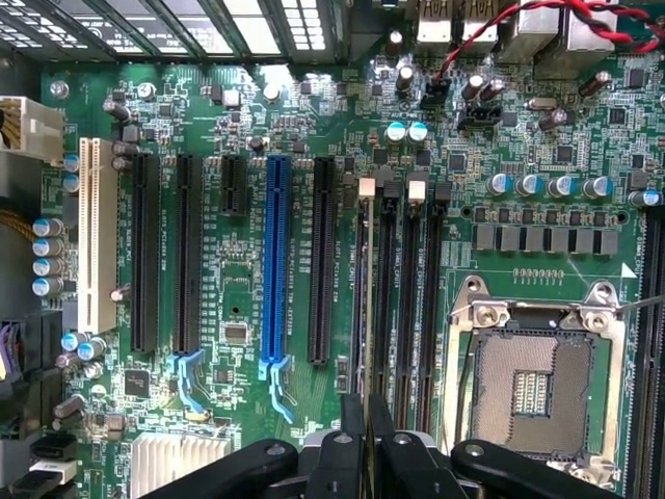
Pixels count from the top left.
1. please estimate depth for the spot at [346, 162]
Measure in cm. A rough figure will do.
18 cm.
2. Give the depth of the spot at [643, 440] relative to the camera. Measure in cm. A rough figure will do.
18 cm.
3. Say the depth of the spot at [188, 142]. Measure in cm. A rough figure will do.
19 cm.
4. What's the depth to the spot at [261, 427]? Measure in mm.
192 mm.
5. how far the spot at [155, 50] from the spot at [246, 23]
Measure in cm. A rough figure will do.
5 cm.
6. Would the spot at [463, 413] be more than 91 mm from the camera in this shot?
Yep.
